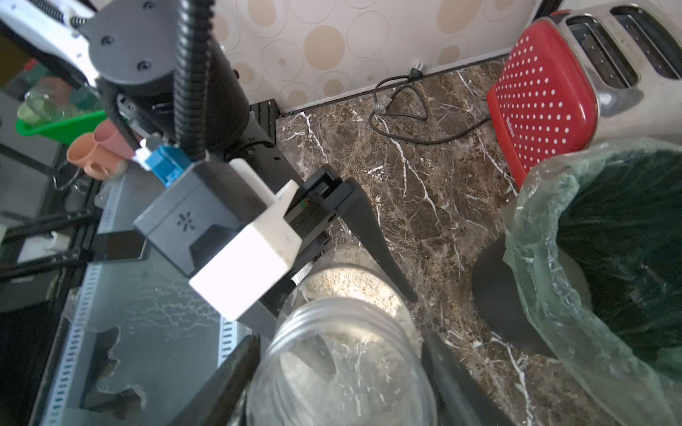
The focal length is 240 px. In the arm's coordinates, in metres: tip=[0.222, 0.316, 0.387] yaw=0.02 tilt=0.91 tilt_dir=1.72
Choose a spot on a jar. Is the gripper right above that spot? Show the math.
Jar: pixel (339, 373)
Going straight down, the gripper lands at: (373, 334)
Gap right in the picture ≈ -0.001 m
Gap up in the picture ≈ -0.008 m
Picture right, in the arm's axes = (cos(yaw), sin(yaw)) = (cos(0.02), sin(0.02)) = (1.000, 0.020)
Picture up, in the arm's axes = (-sin(yaw), cos(yaw)) = (-0.020, 1.000)
Move = gap right × picture right + gap up × picture up = -0.001 × (1.000, 0.020) + (-0.008) × (-0.020, 1.000) = (-0.001, -0.008) m
New position = tip + move = (0.222, 0.316) + (-0.001, -0.008) = (0.221, 0.308) m
Distance to move = √((-0.001)² + (-0.008)²) = 0.008 m
Lined up (within 0.02 m)? 0.008 < 0.02, so yes
